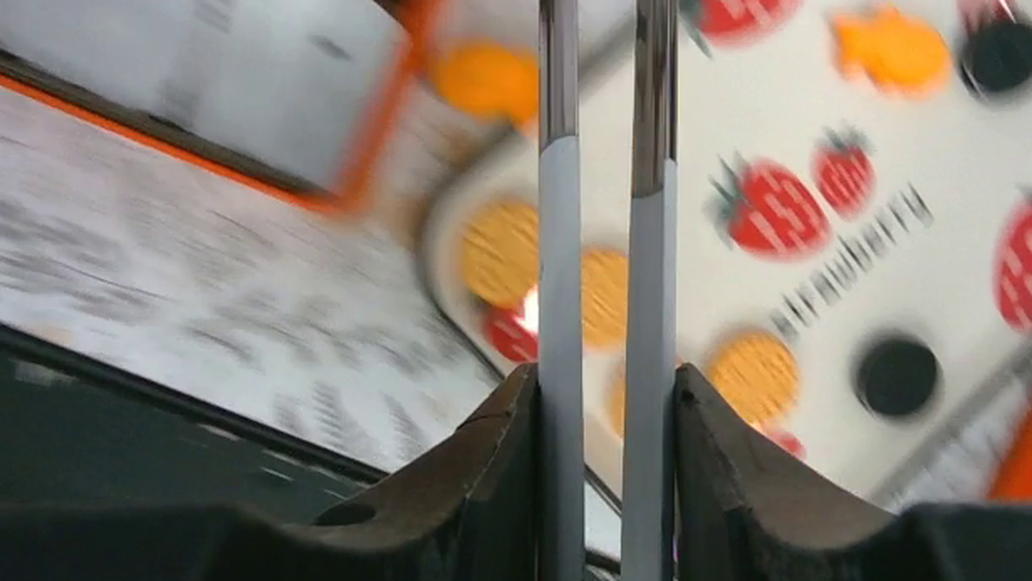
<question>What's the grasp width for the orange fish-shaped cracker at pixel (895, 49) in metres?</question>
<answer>0.055 metres</answer>
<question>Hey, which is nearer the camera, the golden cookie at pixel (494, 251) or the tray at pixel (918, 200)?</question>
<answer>the golden cookie</answer>
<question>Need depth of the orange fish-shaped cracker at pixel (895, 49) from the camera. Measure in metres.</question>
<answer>0.365 metres</answer>
